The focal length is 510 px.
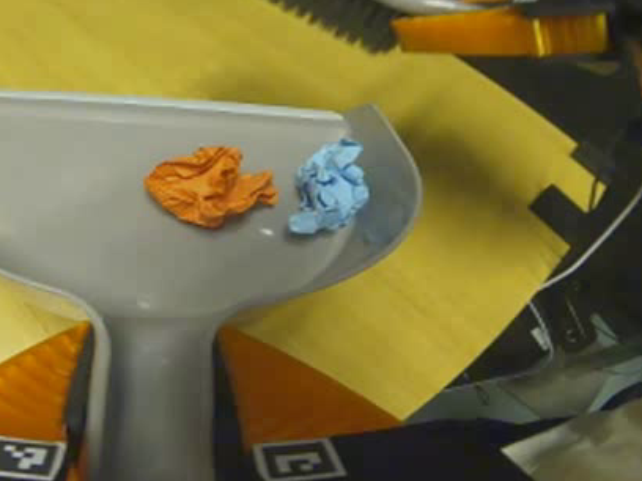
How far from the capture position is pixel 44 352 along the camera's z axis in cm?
10.6

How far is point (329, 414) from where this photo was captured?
100 mm

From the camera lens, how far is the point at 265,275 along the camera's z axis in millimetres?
180

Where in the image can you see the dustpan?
(99, 194)

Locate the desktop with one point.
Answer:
(162,29)

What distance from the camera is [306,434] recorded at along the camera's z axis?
9.2 centimetres

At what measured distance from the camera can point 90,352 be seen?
11.1 centimetres

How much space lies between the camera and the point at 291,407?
10.1 centimetres

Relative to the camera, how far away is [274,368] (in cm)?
11.8
